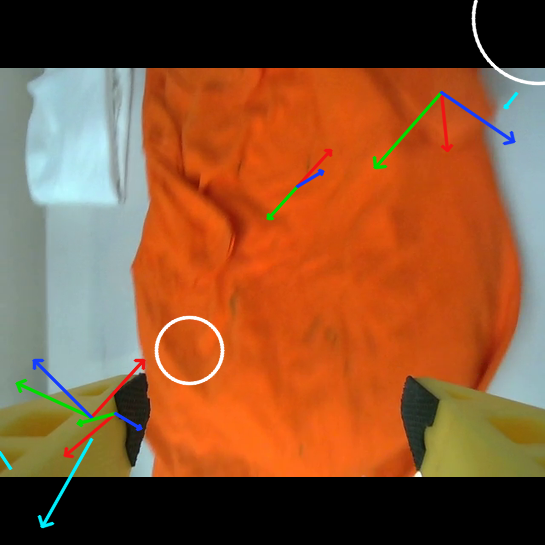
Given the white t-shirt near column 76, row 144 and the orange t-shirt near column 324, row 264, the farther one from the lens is the white t-shirt.
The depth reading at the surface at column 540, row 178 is 8.1 inches.
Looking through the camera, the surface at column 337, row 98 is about 10.9 inches away.
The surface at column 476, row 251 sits 8.9 inches from the camera.
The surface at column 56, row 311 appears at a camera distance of 23.6 inches.
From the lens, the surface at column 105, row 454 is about 2.8 inches away.
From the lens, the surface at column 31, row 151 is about 21.7 inches away.
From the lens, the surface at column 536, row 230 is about 8.2 inches away.
